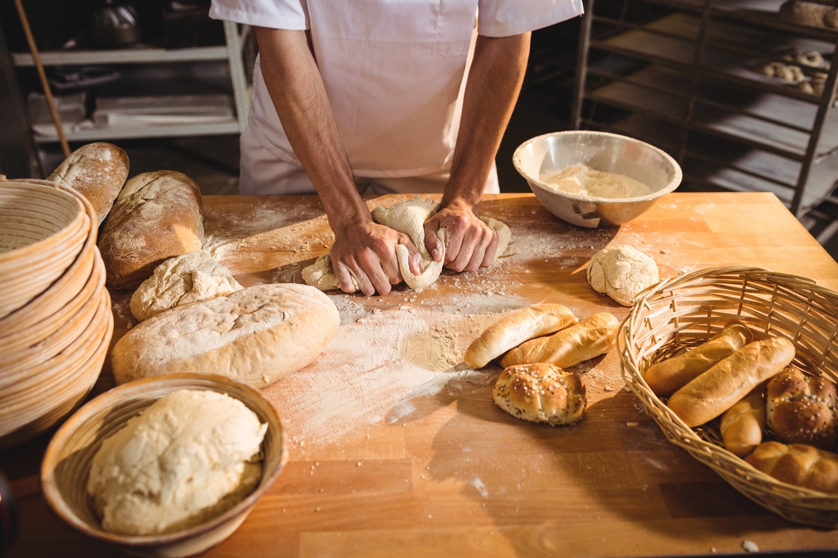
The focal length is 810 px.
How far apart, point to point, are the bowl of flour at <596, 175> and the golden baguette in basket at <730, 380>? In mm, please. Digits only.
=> 566
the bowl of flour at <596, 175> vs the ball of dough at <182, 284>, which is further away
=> bowl of flour
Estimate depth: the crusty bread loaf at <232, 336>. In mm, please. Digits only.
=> 981
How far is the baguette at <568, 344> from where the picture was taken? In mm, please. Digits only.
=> 1033
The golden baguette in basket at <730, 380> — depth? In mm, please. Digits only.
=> 908
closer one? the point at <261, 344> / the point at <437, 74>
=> point at <261, 344>
